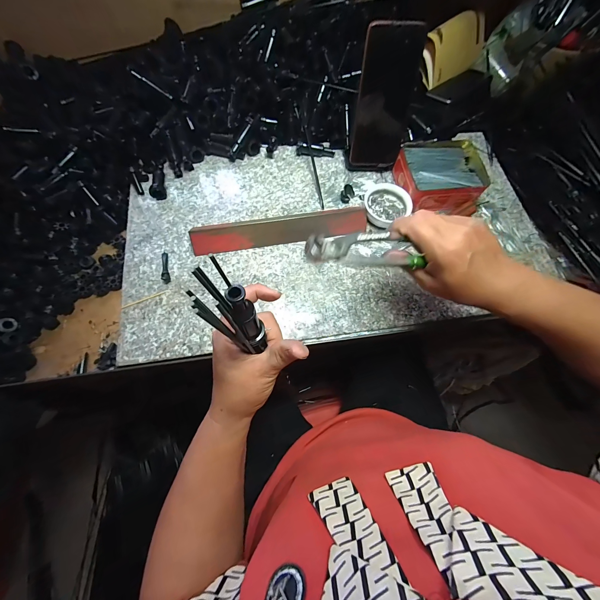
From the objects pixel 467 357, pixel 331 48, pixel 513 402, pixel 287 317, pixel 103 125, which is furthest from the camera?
pixel 513 402

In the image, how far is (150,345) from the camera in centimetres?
35.0

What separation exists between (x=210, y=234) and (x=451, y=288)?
317 millimetres

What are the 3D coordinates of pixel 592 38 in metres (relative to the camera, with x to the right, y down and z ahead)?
(0.556, -0.499, 0.519)

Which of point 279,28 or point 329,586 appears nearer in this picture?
point 329,586

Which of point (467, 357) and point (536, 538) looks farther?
point (467, 357)

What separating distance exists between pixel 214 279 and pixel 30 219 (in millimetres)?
282

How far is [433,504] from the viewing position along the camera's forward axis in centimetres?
20.9

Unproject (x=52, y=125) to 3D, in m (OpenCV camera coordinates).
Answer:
(-0.424, -0.299, 0.468)

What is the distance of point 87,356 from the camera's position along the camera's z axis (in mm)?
364

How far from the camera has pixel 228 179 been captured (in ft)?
1.50

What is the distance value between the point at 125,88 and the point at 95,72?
0.471ft

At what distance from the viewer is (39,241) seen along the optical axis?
39.3 cm

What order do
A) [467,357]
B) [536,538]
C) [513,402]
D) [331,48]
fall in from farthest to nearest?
[513,402], [467,357], [331,48], [536,538]

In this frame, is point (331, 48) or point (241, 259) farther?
point (331, 48)

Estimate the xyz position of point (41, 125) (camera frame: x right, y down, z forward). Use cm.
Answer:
(-45.1, -30.5, 47.6)

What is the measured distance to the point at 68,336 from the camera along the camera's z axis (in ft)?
1.24

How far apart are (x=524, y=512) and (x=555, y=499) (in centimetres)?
2.4

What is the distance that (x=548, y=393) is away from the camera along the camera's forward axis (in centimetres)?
94.7

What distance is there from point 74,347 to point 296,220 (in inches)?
13.99

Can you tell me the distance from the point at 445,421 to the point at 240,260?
1.507ft

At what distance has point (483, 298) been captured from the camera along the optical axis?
266 mm

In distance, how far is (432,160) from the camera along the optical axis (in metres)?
0.45
